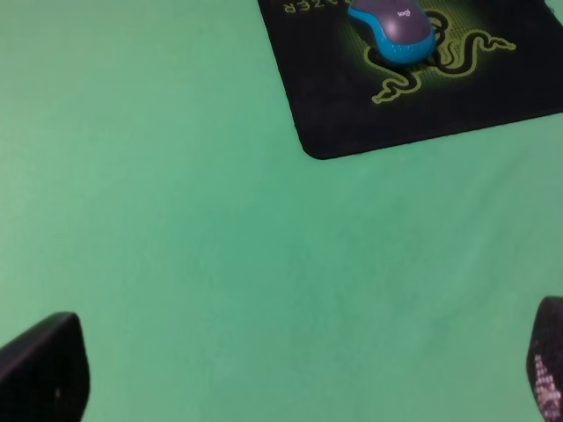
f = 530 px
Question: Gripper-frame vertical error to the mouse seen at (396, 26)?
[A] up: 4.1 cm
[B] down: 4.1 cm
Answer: A

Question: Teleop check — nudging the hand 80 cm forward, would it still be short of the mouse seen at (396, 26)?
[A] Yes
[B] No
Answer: B

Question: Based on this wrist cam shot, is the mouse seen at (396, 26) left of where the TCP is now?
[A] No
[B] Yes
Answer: A

